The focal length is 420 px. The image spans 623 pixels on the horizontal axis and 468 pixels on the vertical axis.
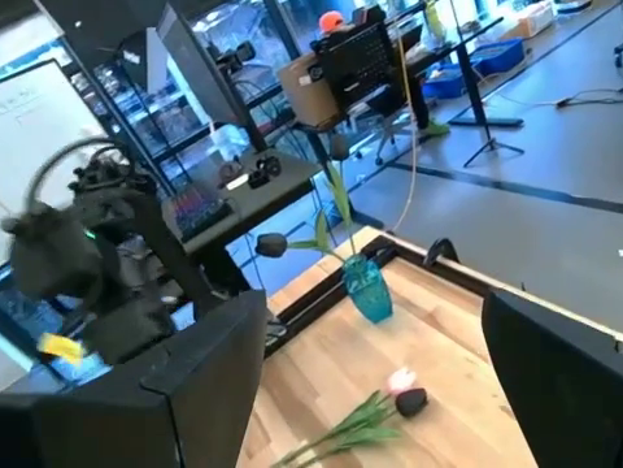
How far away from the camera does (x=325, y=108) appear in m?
2.528

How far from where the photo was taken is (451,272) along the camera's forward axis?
0.775m

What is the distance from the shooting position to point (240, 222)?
1.143 meters

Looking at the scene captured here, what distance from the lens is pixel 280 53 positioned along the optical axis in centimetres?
388.3

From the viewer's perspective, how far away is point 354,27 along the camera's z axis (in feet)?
7.722

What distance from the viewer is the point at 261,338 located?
0.334 ft

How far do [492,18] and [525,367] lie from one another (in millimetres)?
3853

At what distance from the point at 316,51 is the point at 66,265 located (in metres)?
2.313

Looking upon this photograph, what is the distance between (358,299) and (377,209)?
2371 mm

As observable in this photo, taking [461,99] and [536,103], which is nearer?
[536,103]

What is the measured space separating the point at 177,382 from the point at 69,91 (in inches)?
131.06

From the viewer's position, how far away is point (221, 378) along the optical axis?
77 mm

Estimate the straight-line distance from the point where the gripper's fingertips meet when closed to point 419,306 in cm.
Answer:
68.1

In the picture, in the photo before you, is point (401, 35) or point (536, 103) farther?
point (536, 103)

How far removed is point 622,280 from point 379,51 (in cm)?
173.1

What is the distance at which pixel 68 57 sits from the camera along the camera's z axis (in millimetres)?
3165

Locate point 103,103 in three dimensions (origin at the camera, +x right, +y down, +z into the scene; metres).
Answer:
(-1.522, -0.958, 3.194)

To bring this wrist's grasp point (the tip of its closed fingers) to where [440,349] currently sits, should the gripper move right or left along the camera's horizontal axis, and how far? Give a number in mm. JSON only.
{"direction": "right", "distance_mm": 187}

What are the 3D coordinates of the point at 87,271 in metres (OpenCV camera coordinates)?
(-0.180, 0.030, 0.352)

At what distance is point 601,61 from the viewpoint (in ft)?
10.801

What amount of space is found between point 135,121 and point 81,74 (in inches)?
18.16

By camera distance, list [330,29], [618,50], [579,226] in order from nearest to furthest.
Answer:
[579,226] < [330,29] < [618,50]

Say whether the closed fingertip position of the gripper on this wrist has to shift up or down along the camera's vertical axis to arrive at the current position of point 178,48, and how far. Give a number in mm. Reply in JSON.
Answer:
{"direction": "up", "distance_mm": 542}

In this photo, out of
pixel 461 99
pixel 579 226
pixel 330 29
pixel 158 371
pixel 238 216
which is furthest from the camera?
pixel 461 99

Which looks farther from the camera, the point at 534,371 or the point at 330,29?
the point at 330,29

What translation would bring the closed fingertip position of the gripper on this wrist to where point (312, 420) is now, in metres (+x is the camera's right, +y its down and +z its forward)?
(-0.016, 0.273, 0.553)

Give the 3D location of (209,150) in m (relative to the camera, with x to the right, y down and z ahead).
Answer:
(-0.856, -0.711, 3.650)
